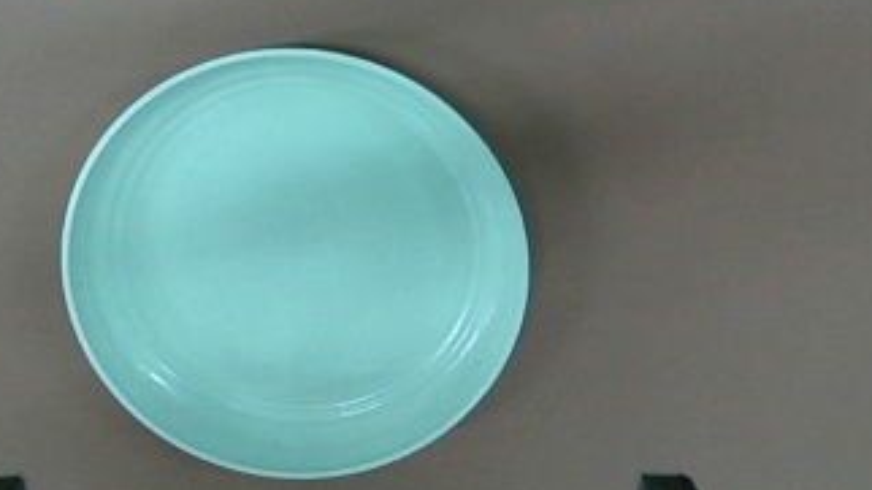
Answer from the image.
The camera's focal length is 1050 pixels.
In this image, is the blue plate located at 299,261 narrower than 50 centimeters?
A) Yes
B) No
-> A
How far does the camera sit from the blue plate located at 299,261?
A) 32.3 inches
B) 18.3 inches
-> B
